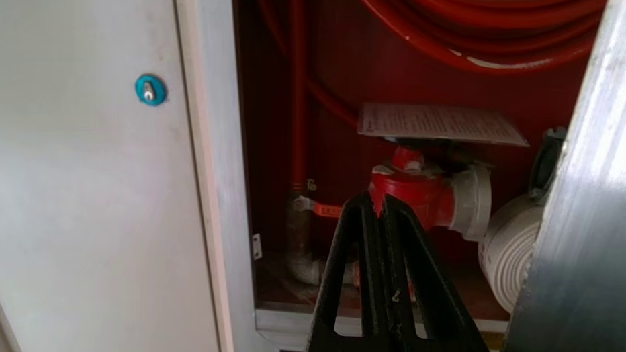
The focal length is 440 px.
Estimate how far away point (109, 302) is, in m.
0.901
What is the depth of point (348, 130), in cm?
62.9
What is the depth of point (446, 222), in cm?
58.0
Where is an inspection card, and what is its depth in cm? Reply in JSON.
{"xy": [438, 123], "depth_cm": 52.4}
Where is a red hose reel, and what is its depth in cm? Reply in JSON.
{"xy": [479, 23], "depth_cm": 45.7}
